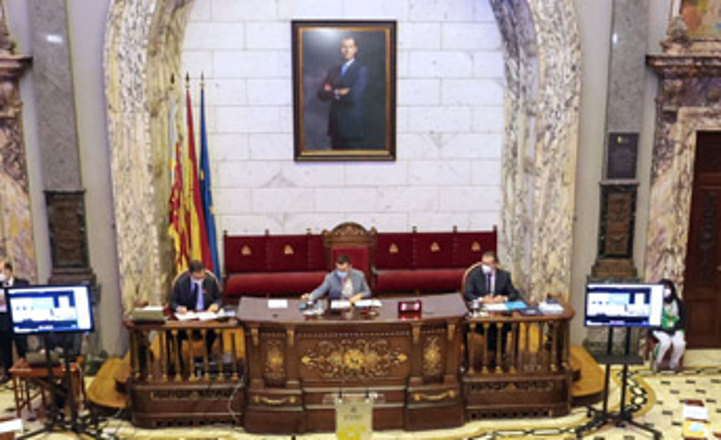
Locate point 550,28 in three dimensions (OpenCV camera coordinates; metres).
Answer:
(2.20, -2.19, 11.13)

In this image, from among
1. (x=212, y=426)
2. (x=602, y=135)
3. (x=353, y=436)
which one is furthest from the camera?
(x=602, y=135)

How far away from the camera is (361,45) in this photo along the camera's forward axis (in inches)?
496

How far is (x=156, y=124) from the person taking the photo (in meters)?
11.6

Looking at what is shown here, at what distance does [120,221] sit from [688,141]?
6.81 m

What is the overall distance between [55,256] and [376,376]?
14.0ft

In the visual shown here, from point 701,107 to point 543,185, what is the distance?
2.07m

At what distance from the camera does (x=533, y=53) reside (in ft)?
37.6

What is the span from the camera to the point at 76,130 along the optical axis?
10.9m

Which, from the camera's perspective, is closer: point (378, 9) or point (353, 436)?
point (353, 436)

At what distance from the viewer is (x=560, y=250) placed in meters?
11.4

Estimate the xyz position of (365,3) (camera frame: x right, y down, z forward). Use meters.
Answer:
(0.08, -2.79, 12.58)

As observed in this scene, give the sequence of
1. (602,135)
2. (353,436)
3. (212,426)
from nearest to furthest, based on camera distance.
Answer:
1. (353,436)
2. (212,426)
3. (602,135)

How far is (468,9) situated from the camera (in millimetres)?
12629

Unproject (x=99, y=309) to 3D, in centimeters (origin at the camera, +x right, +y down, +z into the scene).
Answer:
(-311, 108, 1126)

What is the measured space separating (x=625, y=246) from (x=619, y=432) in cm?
288

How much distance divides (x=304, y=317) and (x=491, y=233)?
4.25 metres

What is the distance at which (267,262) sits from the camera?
1268cm

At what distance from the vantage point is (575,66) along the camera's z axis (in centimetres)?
1108

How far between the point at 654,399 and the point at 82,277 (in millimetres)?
6691

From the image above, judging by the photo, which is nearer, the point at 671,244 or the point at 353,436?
the point at 353,436

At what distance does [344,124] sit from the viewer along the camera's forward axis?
41.7 ft

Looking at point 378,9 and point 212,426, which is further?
point 378,9
